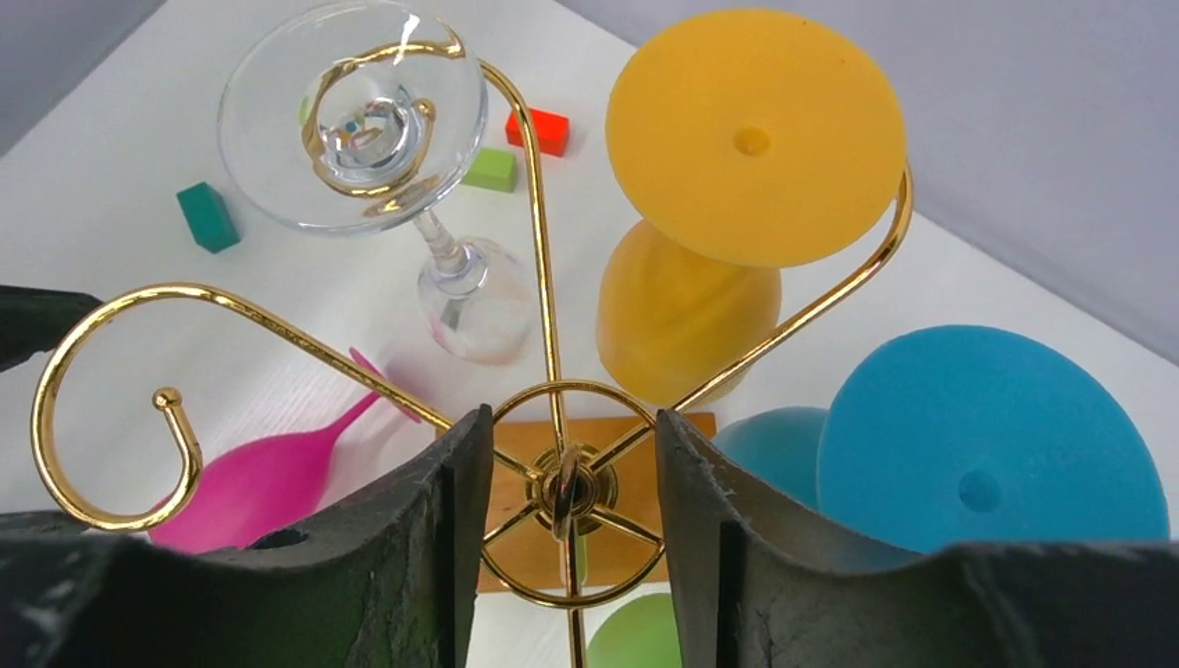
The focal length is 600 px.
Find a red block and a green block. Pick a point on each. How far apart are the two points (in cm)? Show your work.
Red block: at (551, 124), depth ≈ 51.3 cm
Green block: at (202, 205), depth ≈ 48.9 cm
Gap across the image ≈ 29.5 cm
Depth gap = 51.3 − 48.9 = 2.4 cm
Distance = √(gap across the image² + depth gap²) = √(29.5² + 2.4²) = 29.6 cm
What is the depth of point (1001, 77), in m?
0.41
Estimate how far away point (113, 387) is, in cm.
47.3
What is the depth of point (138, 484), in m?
0.46
